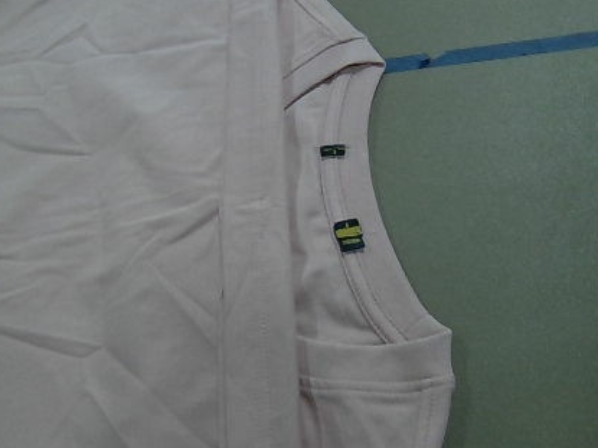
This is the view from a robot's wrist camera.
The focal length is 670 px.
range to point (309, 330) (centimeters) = 29.0
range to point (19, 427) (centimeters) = 29.3
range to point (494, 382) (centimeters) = 26.4
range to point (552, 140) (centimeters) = 31.4
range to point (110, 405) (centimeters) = 28.9
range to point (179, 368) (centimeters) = 29.2
